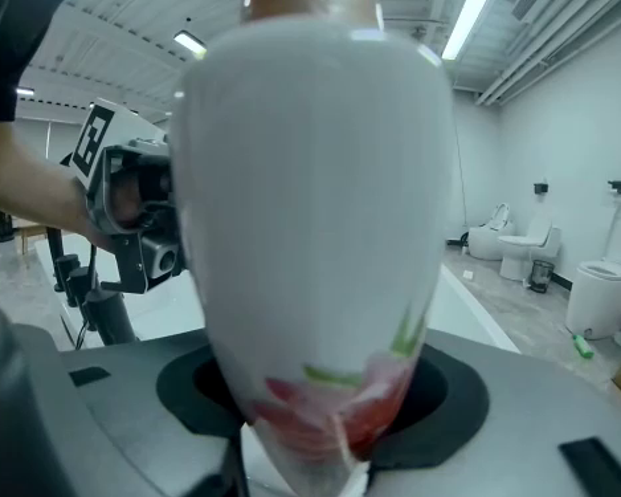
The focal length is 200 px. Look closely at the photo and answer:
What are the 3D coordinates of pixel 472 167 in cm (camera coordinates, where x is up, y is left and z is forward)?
(138.9, -287.7, 275.1)

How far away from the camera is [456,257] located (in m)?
2.586

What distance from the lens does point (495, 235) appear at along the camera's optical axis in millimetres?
2229

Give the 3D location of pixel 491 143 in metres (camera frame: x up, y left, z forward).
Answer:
(1.820, -3.268, 2.496)

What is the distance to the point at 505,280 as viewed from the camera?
68.22 inches

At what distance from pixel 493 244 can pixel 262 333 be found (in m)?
3.405

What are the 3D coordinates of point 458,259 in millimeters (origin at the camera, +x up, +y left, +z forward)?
(-197, -2176, 2525)

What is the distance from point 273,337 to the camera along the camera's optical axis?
4.19 inches

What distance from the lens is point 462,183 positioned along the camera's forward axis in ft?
9.442

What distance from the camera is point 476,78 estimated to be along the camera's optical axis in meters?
2.090

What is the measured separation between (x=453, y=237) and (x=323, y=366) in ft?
13.086

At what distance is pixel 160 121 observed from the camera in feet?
15.574

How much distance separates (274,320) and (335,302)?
34 millimetres

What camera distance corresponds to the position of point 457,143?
107.89 inches

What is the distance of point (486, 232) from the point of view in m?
2.330
